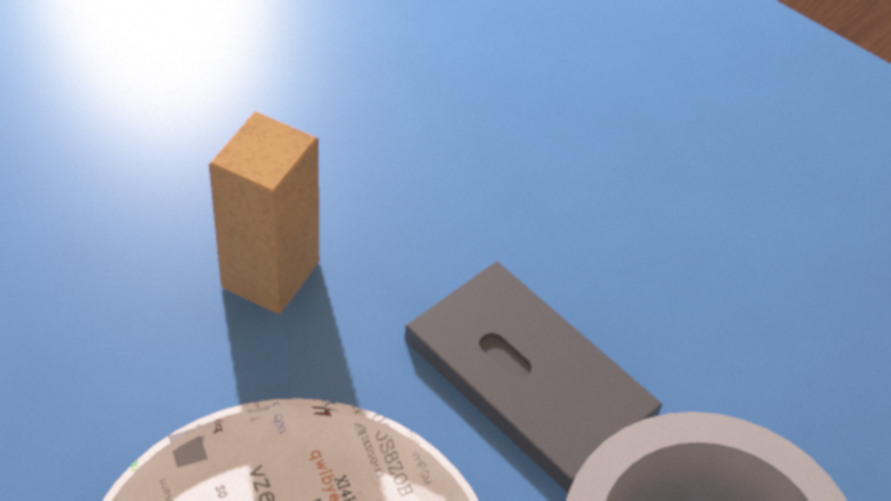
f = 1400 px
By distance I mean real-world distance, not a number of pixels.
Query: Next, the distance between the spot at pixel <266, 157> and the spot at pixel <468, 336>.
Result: 107 mm
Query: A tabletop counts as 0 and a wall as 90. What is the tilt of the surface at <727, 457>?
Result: 90°
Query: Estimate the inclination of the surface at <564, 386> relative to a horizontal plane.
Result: 0°
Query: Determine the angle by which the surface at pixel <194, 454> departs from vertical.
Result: 63°
